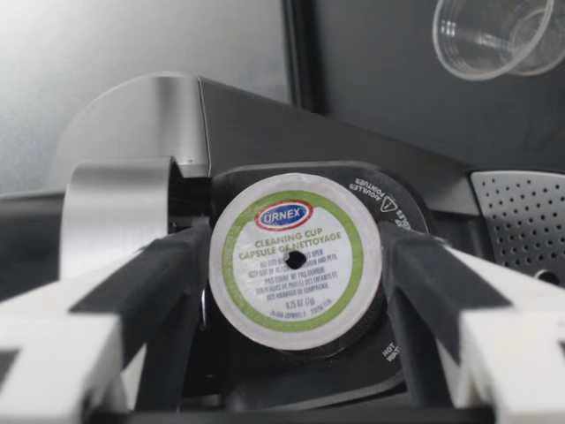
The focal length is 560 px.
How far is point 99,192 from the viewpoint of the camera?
183mm

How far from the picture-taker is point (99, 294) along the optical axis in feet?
0.251

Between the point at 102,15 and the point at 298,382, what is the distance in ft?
1.558

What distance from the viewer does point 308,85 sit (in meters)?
0.622

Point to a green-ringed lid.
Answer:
[296,260]

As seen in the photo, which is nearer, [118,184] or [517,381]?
[517,381]

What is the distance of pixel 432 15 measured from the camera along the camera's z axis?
50.6cm

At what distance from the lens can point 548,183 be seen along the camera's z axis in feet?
1.258

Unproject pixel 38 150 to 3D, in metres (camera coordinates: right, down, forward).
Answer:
(-0.228, -0.051, 0.489)

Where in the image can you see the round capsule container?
[297,283]

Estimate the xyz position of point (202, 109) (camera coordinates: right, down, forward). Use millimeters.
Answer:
(-50, -52, 290)

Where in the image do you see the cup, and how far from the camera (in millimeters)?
(494,36), 441 millimeters

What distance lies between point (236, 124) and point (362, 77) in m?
0.303

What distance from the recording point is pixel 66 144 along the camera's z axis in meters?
0.347

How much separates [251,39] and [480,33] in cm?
29.1

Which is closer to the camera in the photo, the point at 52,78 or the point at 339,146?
the point at 339,146

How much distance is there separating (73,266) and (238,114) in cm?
15.1

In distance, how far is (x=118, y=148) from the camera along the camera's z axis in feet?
1.001

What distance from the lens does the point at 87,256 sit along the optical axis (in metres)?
0.173

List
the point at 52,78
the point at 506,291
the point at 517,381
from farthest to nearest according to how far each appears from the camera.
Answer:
the point at 52,78 > the point at 506,291 > the point at 517,381
